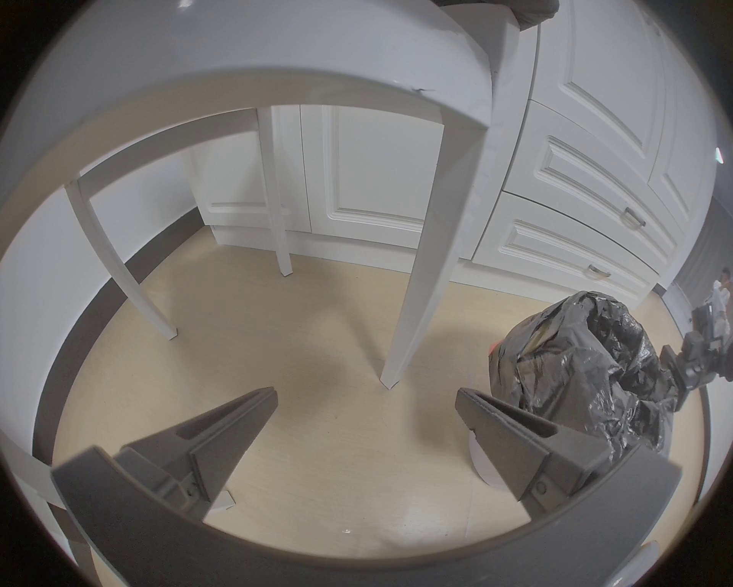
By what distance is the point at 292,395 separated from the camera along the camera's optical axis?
0.974 feet

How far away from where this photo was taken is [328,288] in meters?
0.473

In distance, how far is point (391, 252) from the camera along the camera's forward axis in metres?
0.488

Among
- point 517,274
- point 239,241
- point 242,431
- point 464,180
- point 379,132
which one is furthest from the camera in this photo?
point 239,241

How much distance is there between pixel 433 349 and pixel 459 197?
331mm

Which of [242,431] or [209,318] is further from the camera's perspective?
[209,318]

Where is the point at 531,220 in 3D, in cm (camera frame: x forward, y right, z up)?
(33.1, 36.0, 15.8)

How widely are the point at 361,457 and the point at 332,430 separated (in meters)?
0.060

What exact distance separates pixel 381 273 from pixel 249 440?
1.576 feet

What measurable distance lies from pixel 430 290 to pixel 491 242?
35.9 cm

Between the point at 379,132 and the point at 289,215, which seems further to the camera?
the point at 289,215

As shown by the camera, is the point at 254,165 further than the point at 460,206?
Yes

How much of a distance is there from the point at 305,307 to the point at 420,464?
368 millimetres

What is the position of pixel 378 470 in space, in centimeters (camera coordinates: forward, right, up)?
(22.5, 2.0, -25.4)

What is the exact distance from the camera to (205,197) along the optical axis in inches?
17.70

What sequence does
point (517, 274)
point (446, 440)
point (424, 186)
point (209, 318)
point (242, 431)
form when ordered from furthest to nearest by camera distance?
point (517, 274), point (209, 318), point (424, 186), point (446, 440), point (242, 431)

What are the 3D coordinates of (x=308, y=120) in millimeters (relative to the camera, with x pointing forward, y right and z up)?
(293, -108, 331)

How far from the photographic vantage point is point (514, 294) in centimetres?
48.9

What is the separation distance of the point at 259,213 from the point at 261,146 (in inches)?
8.73

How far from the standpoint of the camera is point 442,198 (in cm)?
10.6

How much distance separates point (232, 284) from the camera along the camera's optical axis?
0.464 metres

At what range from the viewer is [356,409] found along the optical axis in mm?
289

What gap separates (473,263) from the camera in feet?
1.453
